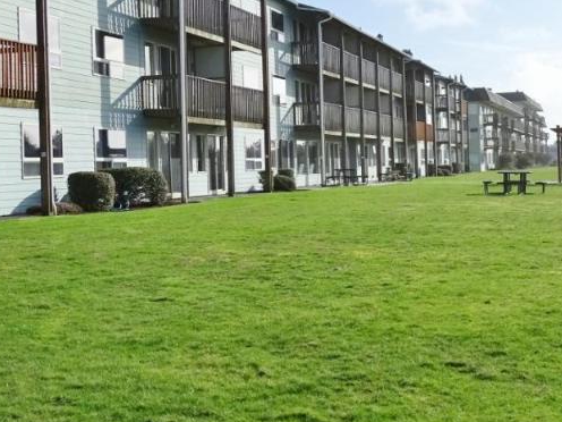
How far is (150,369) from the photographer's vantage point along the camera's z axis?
6.76 metres

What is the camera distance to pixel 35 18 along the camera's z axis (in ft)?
71.6

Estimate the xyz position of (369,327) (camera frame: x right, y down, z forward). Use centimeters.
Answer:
(88, 111, 778)

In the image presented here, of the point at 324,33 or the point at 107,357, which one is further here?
the point at 324,33

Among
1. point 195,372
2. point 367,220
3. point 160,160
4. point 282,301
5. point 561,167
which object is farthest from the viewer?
point 561,167

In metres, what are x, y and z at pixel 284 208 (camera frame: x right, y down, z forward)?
(0.16, -0.10, 21.12)

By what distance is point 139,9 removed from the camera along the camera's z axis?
26.9 m

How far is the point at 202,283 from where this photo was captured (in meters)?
10.0

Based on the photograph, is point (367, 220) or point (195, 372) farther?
point (367, 220)

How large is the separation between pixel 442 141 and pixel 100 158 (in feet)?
165

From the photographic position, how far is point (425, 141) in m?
62.9

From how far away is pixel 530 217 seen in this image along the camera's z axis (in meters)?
18.5

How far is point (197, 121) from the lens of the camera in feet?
92.1

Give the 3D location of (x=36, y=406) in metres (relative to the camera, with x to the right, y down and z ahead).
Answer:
(-1.66, 1.34, 6.07)

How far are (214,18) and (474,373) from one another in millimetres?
25197

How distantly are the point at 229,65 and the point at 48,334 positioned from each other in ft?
69.3

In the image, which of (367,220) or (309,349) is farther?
(367,220)

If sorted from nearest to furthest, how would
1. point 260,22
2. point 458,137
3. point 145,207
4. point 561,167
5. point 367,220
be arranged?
point 367,220
point 145,207
point 260,22
point 561,167
point 458,137

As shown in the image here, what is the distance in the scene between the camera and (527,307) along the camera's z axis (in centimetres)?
844

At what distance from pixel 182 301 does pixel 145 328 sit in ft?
3.72

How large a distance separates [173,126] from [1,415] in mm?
22467

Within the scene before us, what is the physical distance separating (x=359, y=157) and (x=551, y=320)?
4036cm

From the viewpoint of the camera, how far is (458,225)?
16562 mm
